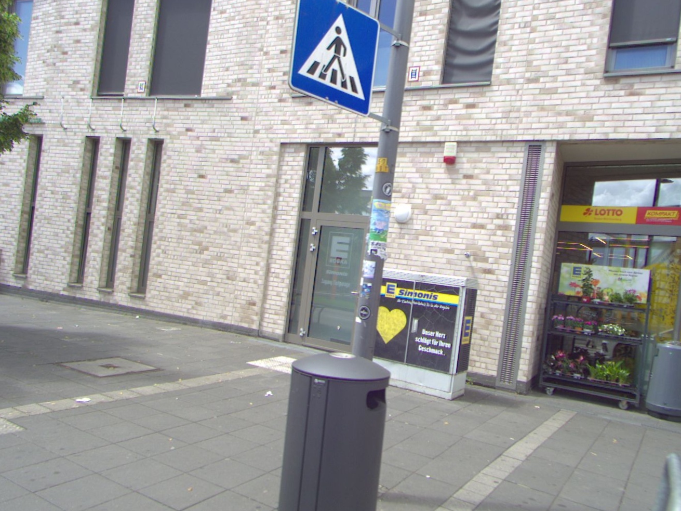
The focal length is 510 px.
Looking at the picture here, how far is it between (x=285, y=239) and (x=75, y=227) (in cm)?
540

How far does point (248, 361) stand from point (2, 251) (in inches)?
337

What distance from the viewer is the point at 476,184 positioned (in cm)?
803

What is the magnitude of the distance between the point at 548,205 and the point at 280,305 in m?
5.01

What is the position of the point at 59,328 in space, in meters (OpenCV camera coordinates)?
(-4.78, 1.21, 8.85)

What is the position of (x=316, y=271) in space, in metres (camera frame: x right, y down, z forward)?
(-0.44, 0.29, 9.44)

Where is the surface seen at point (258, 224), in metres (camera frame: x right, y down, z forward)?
(-1.58, -0.57, 10.04)

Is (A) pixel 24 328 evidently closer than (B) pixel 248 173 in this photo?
Yes

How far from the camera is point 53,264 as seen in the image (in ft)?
39.4

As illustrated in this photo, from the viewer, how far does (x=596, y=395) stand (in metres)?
7.25

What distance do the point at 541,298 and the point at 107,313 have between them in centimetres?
887

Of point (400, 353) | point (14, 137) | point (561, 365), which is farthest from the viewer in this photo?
point (14, 137)

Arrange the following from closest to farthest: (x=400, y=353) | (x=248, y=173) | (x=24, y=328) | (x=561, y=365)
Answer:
1. (x=400, y=353)
2. (x=561, y=365)
3. (x=24, y=328)
4. (x=248, y=173)

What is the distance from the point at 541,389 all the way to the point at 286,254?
5.00 m

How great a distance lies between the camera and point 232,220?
10312 mm

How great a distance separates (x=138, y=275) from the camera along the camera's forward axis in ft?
37.1

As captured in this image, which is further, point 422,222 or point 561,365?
point 422,222

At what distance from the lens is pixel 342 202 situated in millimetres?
10739

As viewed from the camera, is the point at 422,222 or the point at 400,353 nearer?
the point at 400,353

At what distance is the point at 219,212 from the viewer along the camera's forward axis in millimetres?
10453

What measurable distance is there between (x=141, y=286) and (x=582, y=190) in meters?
9.12

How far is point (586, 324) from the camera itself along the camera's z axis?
7459 millimetres

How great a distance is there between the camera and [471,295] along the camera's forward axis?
7.85 meters
